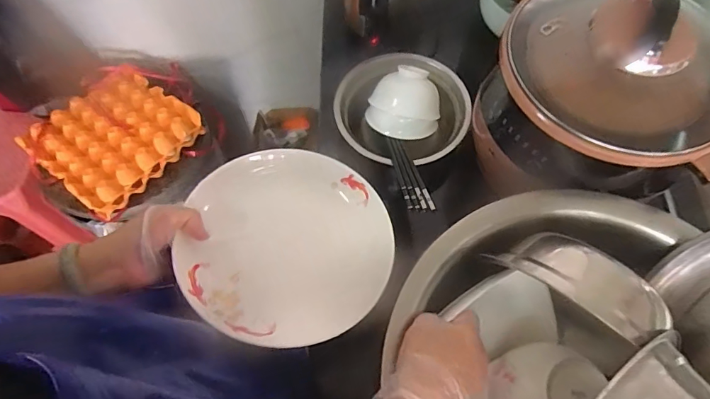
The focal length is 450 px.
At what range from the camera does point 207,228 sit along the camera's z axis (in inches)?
19.43

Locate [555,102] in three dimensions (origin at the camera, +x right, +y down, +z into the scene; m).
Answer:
(0.268, -0.130, 0.603)

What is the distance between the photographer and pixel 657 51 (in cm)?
48.3

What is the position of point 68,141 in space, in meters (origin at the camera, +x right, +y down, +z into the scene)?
(-0.666, -0.134, 1.052)

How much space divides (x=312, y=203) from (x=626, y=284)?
1.165 ft

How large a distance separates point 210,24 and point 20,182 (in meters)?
0.666

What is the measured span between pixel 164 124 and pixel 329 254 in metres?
0.694

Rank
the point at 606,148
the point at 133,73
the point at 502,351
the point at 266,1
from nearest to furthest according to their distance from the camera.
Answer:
the point at 606,148 < the point at 502,351 < the point at 266,1 < the point at 133,73

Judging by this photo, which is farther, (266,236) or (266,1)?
(266,1)

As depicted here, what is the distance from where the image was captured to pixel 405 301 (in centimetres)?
49.5

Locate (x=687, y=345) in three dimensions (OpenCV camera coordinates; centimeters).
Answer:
(41.5, 18.2, 56.5)

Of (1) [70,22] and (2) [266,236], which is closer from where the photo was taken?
(2) [266,236]

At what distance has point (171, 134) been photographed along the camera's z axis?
3.370 ft

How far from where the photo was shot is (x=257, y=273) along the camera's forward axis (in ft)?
1.641

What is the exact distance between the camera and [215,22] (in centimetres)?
107.5

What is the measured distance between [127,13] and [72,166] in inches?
14.85

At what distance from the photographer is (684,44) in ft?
1.554

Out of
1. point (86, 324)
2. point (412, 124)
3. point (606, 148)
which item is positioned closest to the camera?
point (86, 324)

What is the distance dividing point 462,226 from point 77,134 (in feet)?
3.186

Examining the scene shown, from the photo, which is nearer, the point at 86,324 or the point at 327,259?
the point at 86,324

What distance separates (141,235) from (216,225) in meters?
0.083

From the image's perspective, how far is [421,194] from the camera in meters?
0.594

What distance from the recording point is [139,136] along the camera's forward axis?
1031mm
